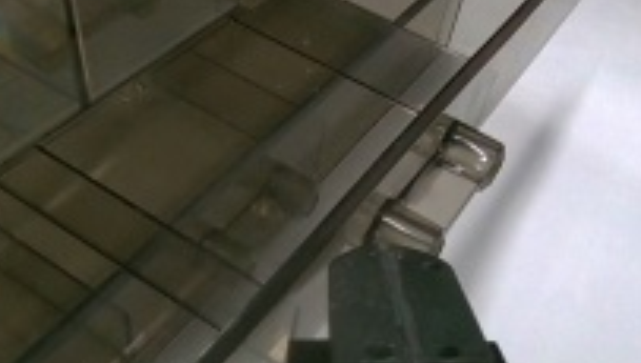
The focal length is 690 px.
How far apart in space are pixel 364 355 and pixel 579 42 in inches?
8.44

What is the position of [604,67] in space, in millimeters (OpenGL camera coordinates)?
(102, 40, -251)

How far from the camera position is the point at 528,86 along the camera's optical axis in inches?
9.29

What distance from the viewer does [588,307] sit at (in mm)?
174

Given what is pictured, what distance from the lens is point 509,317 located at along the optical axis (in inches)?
6.60

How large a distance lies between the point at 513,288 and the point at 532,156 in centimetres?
5.4

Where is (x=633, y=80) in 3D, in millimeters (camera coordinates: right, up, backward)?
(111, 35, -248)

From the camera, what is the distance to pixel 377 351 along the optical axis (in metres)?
0.080

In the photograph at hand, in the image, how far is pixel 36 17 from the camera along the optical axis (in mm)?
79

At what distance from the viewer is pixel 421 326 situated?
0.278 feet

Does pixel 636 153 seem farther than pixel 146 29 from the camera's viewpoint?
Yes

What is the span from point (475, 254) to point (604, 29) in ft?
0.443

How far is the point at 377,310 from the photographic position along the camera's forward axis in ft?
0.292

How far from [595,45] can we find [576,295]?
0.396 feet

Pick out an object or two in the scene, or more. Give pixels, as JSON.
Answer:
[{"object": "clear drawer handle", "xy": [446, 172]}]

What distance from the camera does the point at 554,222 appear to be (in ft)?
0.634
